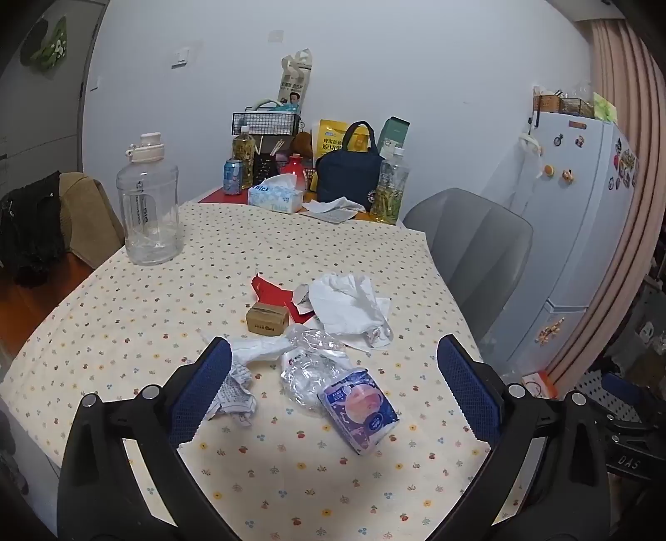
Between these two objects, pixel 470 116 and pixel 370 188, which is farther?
pixel 470 116

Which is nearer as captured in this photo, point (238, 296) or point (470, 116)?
point (238, 296)

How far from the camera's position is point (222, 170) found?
3.472 ft

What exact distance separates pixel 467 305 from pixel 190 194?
1286mm

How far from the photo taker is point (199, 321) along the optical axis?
0.297 meters

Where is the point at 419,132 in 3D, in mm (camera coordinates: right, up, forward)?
(387, 598, 989)

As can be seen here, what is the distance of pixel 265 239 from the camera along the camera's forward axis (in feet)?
1.719

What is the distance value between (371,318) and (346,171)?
579mm

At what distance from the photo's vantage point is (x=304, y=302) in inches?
14.62

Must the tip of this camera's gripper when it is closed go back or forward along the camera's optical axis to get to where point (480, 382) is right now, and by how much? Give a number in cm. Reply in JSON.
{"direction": "back", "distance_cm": 6.3}

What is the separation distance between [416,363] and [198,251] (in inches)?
16.55

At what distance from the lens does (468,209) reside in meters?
0.778

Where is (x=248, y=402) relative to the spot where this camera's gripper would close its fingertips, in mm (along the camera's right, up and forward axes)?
(-70, -80, 55)

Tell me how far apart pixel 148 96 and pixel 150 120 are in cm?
13.8

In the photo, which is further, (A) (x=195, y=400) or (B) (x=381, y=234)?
(B) (x=381, y=234)

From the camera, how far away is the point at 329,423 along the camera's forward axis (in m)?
0.215

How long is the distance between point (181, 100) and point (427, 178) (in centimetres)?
125.0

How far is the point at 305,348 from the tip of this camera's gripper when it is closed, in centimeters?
13.2

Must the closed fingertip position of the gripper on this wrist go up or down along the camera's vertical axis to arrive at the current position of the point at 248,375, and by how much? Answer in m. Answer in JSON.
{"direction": "down", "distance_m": 0.068}

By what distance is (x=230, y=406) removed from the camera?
172 millimetres

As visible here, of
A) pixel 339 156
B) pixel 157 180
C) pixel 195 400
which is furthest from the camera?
pixel 339 156

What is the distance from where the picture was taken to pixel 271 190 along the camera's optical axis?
0.663 metres

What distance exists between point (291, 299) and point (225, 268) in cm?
13.5

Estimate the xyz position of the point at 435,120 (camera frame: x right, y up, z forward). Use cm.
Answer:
(46.5, 66.0, 95.7)

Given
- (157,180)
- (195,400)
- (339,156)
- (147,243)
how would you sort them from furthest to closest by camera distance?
(339,156), (147,243), (157,180), (195,400)

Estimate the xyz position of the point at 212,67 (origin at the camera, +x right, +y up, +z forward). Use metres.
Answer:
(-0.553, 0.915, 0.811)

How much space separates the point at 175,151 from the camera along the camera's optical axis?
0.993 m
